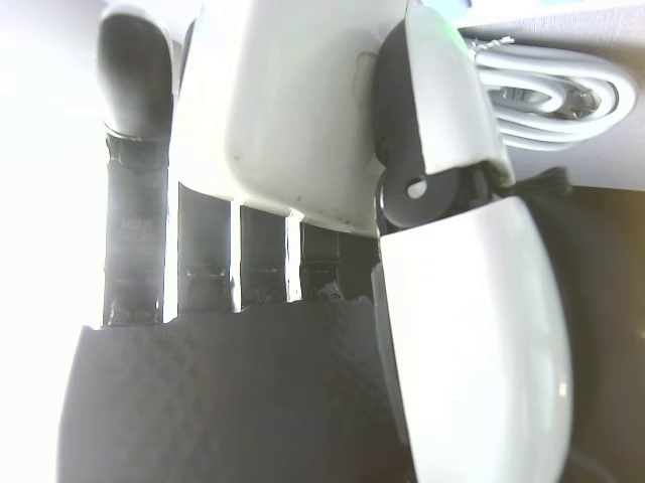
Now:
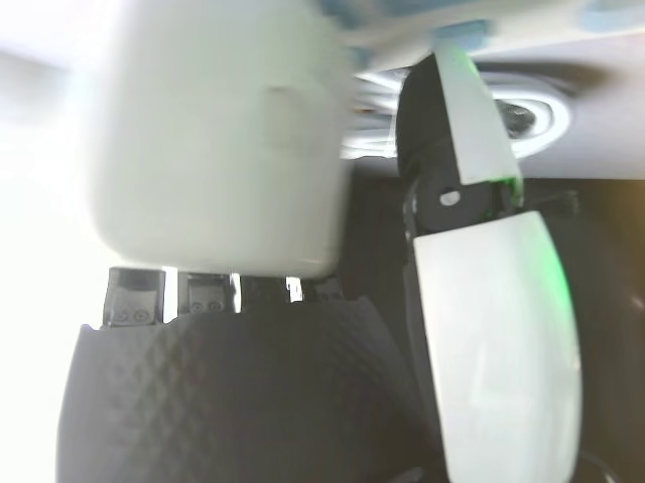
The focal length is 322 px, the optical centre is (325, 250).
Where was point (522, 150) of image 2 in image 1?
[579, 133]
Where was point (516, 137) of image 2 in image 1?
[576, 119]
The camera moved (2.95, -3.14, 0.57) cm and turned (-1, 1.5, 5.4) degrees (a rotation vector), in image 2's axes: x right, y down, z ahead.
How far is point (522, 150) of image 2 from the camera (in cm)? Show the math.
In image 1: (579, 133)
Lens distortion: too large to triangulate
Depth ≈ 19.3 cm
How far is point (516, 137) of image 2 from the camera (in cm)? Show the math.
In image 1: (576, 119)
Lens distortion: too large to triangulate
Depth ≈ 19.2 cm
